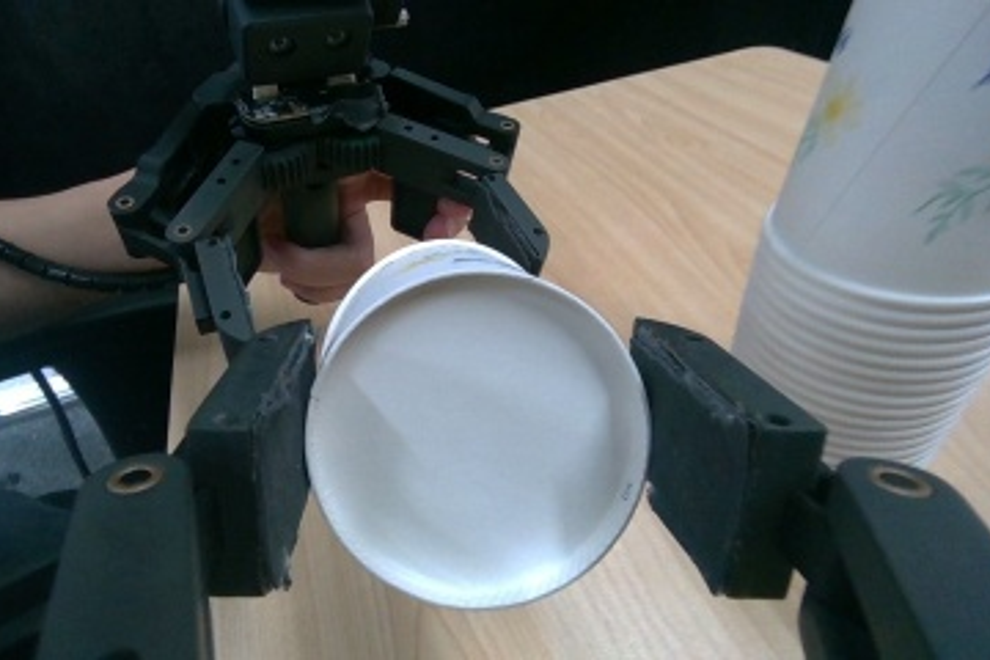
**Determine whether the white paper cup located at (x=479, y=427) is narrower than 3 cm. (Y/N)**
N

